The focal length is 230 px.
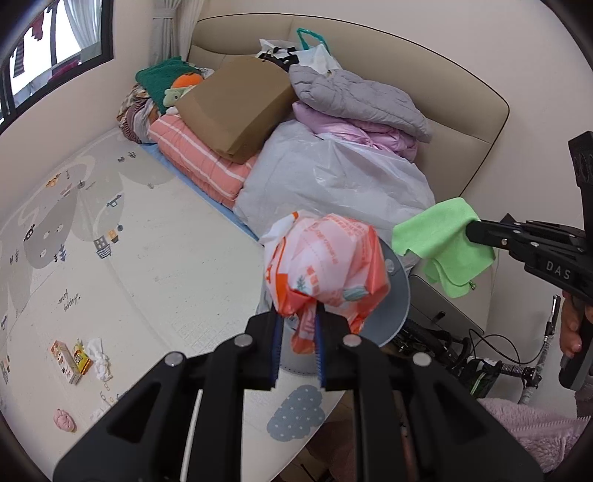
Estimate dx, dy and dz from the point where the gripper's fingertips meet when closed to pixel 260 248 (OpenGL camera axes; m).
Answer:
(-0.108, 0.013, -0.520)

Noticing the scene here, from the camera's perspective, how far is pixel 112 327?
42.1cm

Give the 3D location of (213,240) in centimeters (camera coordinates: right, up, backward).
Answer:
(-25.0, 0.2, -63.8)

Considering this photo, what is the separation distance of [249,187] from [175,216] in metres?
0.295

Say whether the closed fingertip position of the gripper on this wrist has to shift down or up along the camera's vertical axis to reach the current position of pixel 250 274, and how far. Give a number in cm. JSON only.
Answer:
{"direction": "down", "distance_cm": 5.7}

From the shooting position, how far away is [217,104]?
560 mm

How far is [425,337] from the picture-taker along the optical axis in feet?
2.127

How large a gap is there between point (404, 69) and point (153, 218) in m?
0.951

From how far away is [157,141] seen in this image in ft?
2.405

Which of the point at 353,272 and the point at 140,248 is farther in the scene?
the point at 140,248

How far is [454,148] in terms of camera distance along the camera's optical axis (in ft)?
1.873

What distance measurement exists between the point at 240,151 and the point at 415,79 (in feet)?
1.944

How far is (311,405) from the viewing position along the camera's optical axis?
0.422 metres

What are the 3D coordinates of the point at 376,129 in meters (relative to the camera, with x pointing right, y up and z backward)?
(0.195, 0.275, -0.492)

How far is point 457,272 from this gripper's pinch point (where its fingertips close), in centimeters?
14.9

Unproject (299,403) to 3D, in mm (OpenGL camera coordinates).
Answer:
(3, -372, -422)

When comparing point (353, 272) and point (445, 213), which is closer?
point (353, 272)

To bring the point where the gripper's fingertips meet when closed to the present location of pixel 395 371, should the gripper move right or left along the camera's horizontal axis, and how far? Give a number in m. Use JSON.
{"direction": "right", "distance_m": 0.034}

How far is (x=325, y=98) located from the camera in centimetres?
41.4

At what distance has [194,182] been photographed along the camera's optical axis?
2.490ft

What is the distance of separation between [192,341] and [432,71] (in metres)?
1.021

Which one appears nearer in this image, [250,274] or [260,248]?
[250,274]

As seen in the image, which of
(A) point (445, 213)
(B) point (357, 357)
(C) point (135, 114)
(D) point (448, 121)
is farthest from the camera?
(C) point (135, 114)

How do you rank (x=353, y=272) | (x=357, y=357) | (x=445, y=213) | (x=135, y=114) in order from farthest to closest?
1. (x=135, y=114)
2. (x=445, y=213)
3. (x=353, y=272)
4. (x=357, y=357)

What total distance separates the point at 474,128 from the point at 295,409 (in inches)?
36.96

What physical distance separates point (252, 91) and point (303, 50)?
29.3 centimetres

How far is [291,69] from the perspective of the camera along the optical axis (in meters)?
0.467
